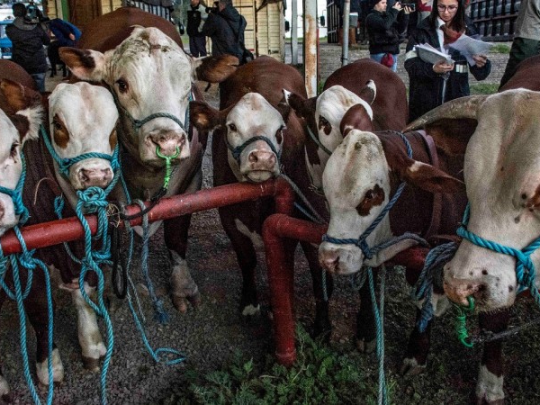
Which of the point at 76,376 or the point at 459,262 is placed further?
the point at 76,376

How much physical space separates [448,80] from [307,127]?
1.90 m

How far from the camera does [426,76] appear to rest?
486 cm

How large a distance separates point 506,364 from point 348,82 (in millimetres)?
2929

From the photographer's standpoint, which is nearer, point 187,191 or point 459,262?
point 459,262

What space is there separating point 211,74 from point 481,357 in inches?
105

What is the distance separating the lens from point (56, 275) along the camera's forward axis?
3.44 meters

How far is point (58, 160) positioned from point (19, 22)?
7.35m

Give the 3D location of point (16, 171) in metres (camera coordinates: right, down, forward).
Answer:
(-1.29, -0.16, 2.65)

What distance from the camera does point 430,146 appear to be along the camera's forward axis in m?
2.88

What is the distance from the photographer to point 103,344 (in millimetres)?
3649

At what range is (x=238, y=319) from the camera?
3922 millimetres

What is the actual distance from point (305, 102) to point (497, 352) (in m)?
2.08

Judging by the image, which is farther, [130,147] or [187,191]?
[187,191]

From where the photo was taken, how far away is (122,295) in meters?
2.98

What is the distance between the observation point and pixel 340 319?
3.81 meters

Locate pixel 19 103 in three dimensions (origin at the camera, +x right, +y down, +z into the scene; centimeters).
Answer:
(-149, -59, 311)

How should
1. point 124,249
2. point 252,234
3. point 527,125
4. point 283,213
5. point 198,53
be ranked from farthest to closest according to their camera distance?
point 198,53, point 124,249, point 252,234, point 283,213, point 527,125

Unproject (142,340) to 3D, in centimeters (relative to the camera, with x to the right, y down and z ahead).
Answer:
(-90, 97, 368)

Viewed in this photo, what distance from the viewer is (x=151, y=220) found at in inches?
106

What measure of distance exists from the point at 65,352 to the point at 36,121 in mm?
1618

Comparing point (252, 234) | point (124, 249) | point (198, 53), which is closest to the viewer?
point (252, 234)

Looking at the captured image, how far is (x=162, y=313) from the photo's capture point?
3.56 metres
